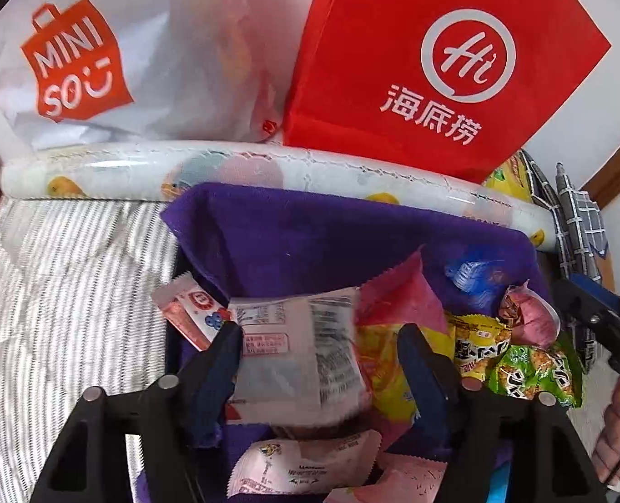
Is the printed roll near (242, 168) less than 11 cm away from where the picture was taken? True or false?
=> False
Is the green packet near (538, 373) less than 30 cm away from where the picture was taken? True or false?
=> True
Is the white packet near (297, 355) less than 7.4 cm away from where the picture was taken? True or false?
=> False
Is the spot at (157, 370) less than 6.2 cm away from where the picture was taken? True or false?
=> False
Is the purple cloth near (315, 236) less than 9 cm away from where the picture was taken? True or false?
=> False
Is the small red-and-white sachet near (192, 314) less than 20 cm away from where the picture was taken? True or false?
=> True
